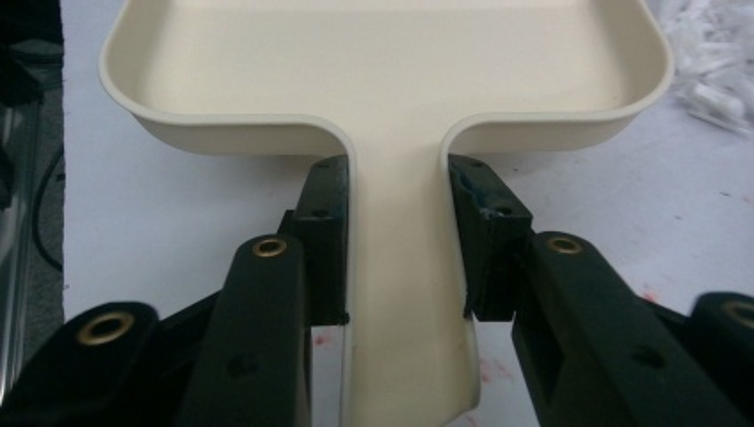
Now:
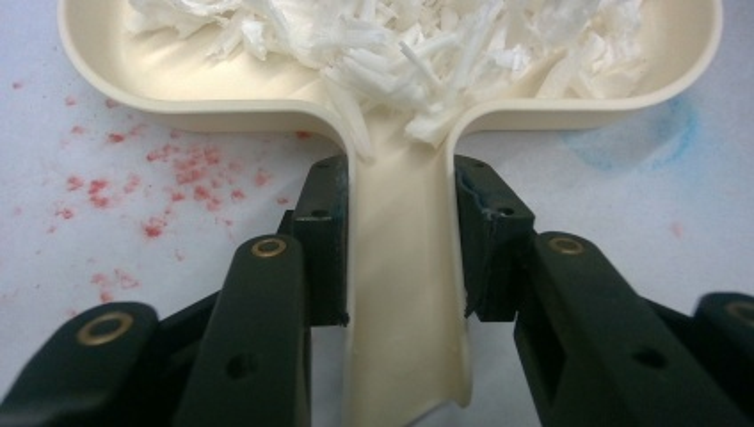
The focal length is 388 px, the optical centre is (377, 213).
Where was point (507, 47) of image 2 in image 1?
out of view
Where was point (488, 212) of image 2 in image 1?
on the gripper
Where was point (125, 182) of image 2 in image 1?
hidden
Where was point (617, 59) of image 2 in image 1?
out of view
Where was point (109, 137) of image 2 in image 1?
hidden
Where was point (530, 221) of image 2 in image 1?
on the gripper
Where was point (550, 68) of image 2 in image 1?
out of view
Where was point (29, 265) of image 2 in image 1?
hidden
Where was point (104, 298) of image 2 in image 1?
[479, 377]
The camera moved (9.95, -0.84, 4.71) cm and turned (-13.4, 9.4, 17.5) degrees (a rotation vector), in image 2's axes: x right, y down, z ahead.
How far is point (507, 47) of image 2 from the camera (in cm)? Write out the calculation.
Same point in image 1: out of view, so can't triangulate
Estimated depth: about 10.2 cm
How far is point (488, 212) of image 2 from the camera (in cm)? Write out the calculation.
Same point in image 1: it moves with the camera, so can't triangulate
Estimated depth: about 7.1 cm
